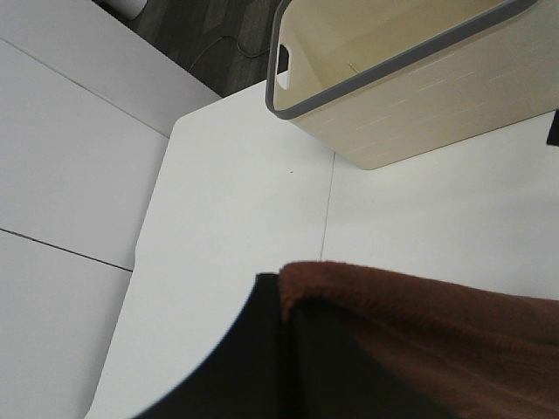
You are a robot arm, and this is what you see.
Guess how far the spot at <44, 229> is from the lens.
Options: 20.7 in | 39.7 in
39.7 in
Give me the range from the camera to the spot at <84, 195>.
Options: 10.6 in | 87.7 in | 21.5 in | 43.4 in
43.4 in
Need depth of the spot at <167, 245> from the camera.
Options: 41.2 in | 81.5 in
41.2 in
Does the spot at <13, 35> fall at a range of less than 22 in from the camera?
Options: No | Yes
No
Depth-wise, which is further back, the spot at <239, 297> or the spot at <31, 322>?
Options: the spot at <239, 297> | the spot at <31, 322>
the spot at <31, 322>
